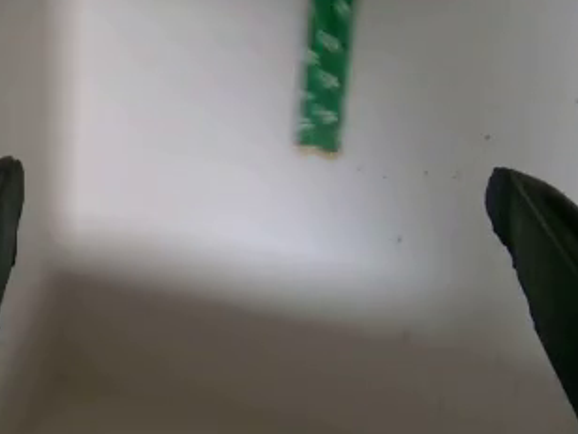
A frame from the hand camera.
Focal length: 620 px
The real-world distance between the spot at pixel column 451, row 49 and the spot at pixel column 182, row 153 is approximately 10.0 centimeters.
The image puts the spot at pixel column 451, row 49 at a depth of 20.6 centimeters.
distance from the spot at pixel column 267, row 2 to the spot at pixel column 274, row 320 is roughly 12.4 centimeters
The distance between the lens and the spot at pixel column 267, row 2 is 20.5 centimeters.
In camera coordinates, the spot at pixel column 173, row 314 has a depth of 25.7 centimeters.
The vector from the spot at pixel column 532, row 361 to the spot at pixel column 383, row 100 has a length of 11.8 centimeters.
